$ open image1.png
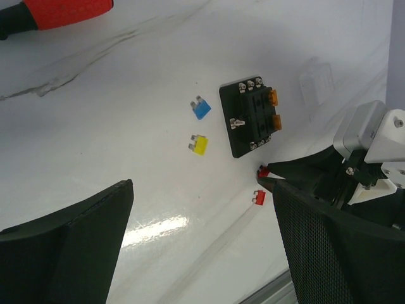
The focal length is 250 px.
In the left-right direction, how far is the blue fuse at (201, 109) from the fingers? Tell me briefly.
0.5cm to the right.
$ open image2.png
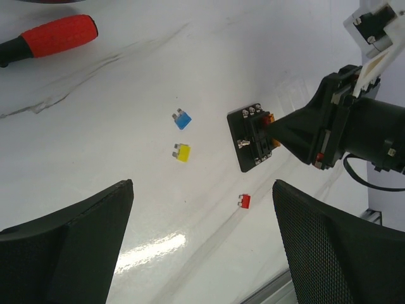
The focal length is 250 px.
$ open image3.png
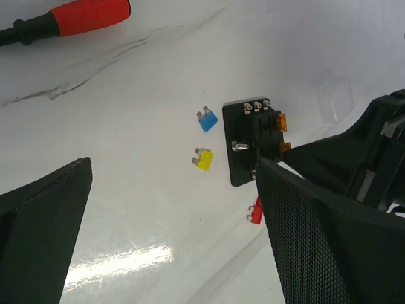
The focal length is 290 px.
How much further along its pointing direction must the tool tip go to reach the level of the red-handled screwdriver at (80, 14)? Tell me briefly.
About 10.2cm along the axis.
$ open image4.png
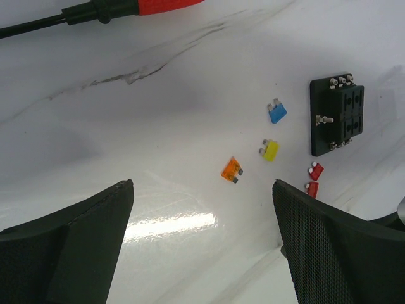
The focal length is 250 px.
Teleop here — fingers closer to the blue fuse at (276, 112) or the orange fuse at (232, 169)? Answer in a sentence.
The orange fuse, it's closer.
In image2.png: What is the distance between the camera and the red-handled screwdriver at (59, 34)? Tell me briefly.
Estimated at 19.5cm.
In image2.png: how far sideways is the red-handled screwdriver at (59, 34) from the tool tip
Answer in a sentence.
It comes to 10.7cm to the left.
